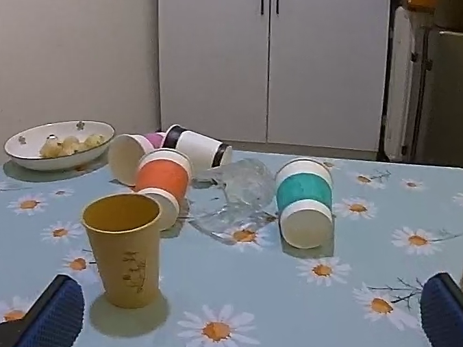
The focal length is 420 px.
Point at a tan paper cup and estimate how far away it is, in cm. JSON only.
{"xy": [126, 211], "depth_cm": 37.2}
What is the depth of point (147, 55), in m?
1.82
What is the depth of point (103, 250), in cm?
32.7
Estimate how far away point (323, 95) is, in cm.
179.7
